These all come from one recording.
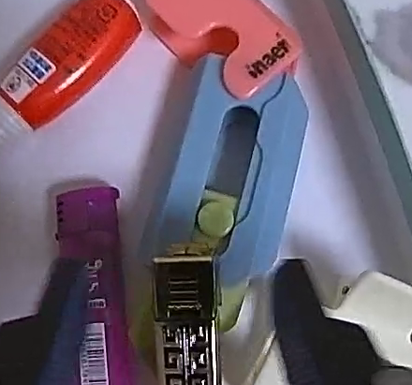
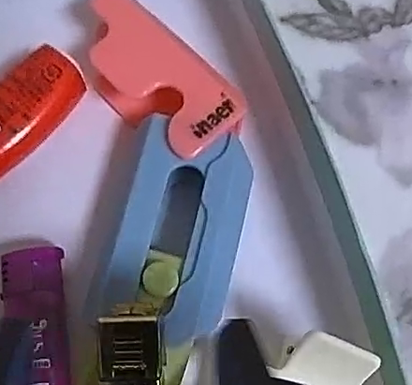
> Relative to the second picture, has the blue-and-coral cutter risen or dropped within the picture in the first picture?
risen
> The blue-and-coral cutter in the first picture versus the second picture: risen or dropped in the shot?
risen
